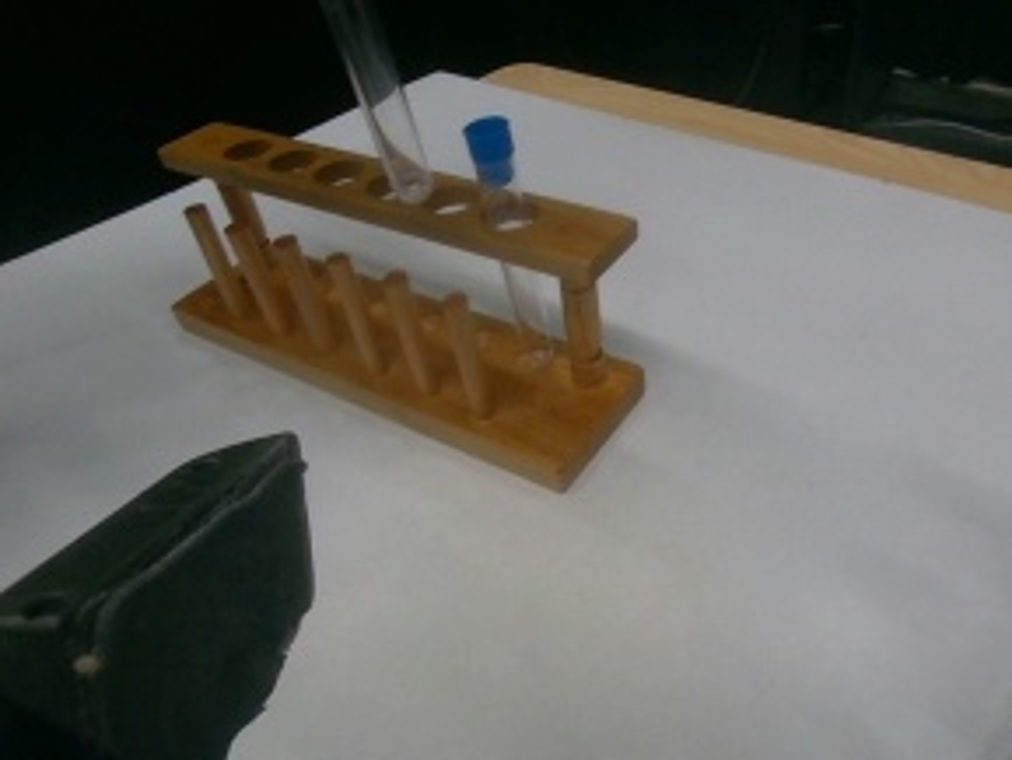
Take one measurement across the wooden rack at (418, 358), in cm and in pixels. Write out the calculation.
Real span: about 20.3 cm
Edges: (208, 264), (627, 360)
Span in pixels = sqrt((627 - 208)^2 + (360 - 264)^2) = 430 px
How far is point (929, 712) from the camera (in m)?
0.227
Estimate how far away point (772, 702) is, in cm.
23.2
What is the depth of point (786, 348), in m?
0.354
